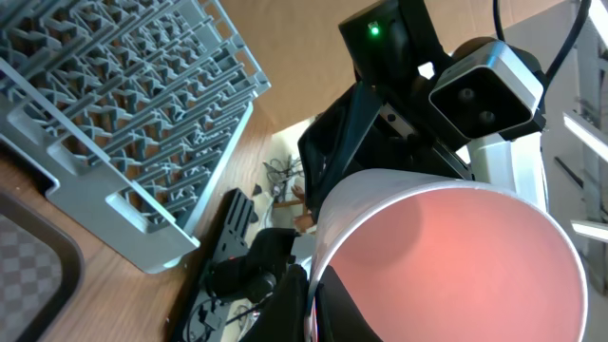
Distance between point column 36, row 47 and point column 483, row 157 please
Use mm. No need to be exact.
501 millimeters

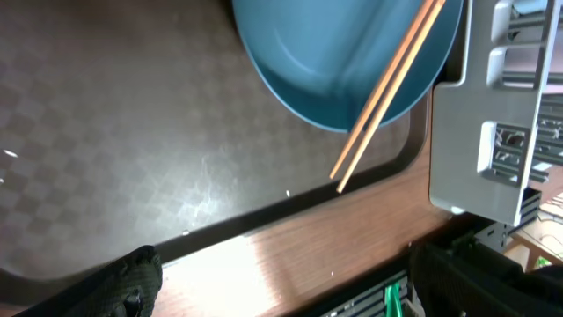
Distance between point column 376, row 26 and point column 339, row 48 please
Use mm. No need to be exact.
43 millimeters

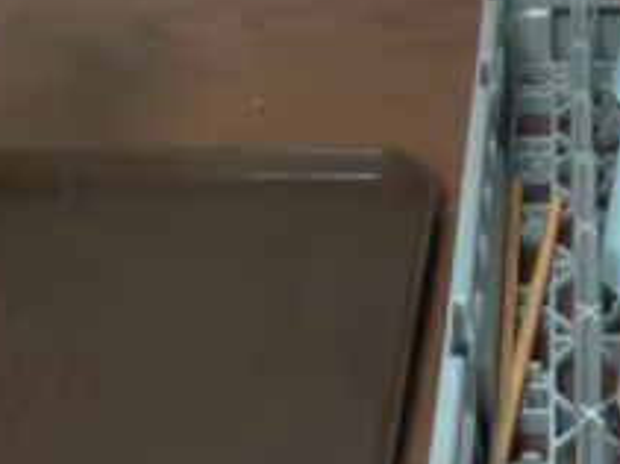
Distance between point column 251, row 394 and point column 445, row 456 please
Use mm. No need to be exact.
185 millimeters

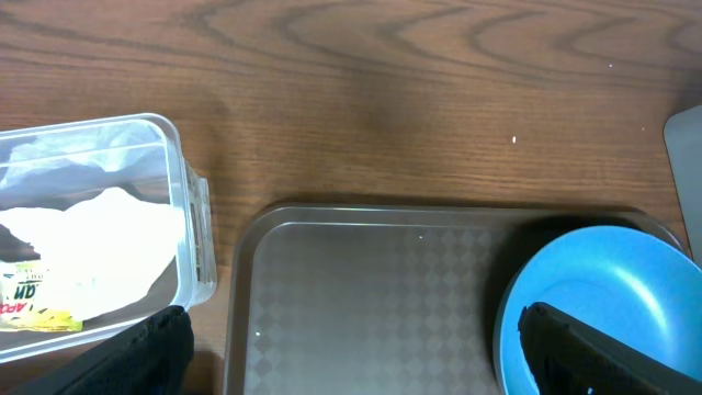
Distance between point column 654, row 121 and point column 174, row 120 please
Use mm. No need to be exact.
494 millimeters

